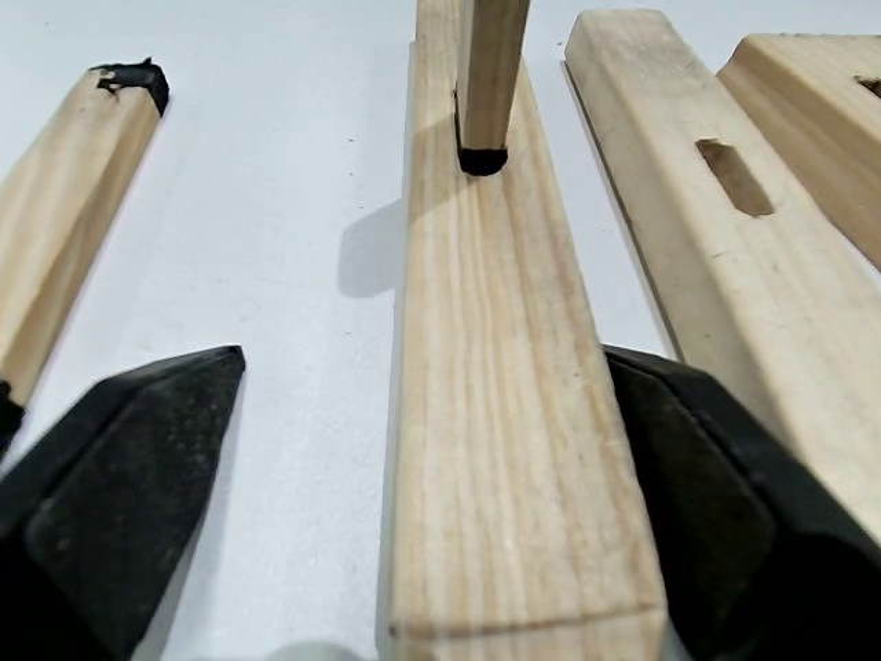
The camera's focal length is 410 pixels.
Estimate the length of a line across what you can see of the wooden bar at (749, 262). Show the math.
True size ~ 4.5 cm
Edge pixels: (670, 323), (818, 210)
Size in the image = sqrt((818 - 670)**2 + (323 - 210)**2) = 186 px
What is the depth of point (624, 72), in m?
0.14
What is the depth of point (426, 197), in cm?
9.2
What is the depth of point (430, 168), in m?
0.10
